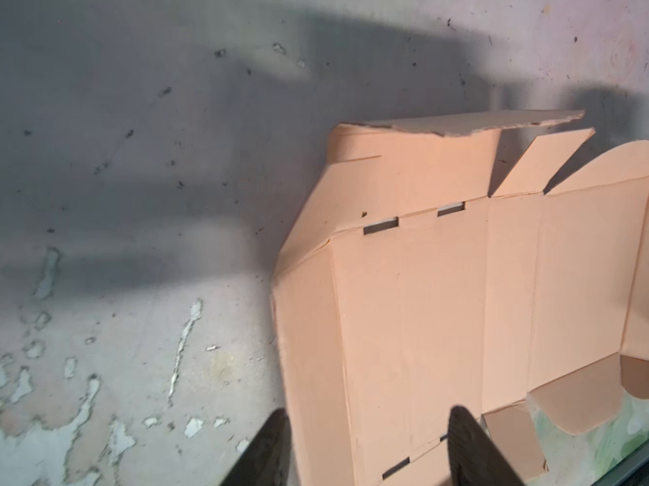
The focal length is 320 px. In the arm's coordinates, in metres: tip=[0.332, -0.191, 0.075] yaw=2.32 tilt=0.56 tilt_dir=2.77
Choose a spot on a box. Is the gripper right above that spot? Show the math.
Box: at (467, 300)
Spot straight below the gripper: (298, 330)
Gap right in the image ≈ 0.106 m
Gap up in the image ≈ -0.011 m (as if seen from straight overhead; perspective puts the point's pixel above the landing spot)
Image right, in the arm's axes = (cos(yaw), sin(yaw)) = (cos(2.32), sin(2.32)) = (-0.681, 0.732)
Image up, in the arm's axes = (-sin(yaw), cos(yaw)) = (-0.732, -0.681)
Move = gap right × image right + gap up × image up = 0.106 × (-0.681, 0.732) + (-0.011) × (-0.732, -0.681) = (-0.064, 0.085) m
Target = tip + move = (0.332, -0.191) + (-0.064, 0.085) = (0.268, -0.106) m
Distance to move = √((-0.064)² + 0.085²) = 0.106 m
Lined up (within 0.02 m)? 0.106 ≥ 0.02, so no
